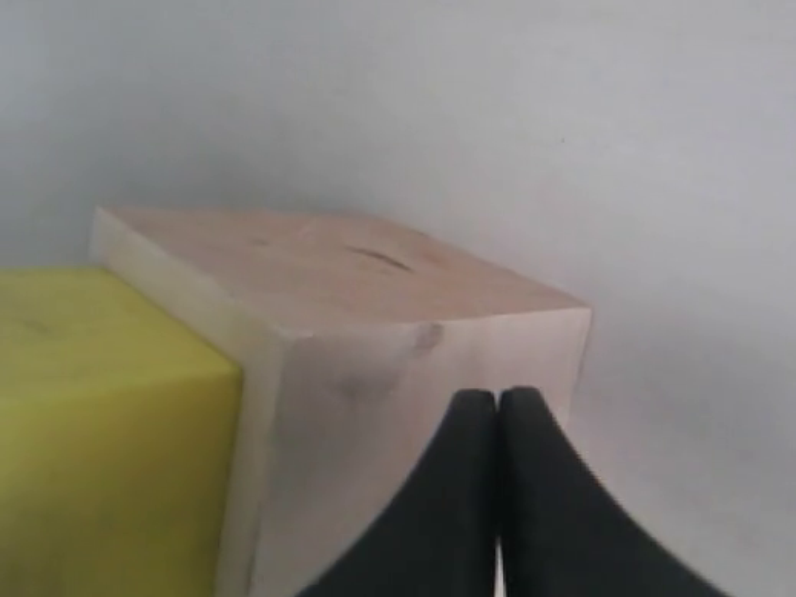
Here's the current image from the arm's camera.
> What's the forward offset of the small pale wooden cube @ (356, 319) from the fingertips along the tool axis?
1.8 cm
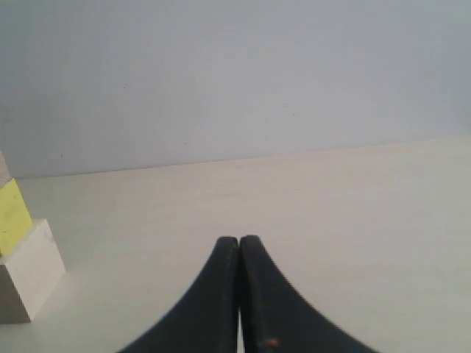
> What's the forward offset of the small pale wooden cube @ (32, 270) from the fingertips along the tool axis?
23.3 cm
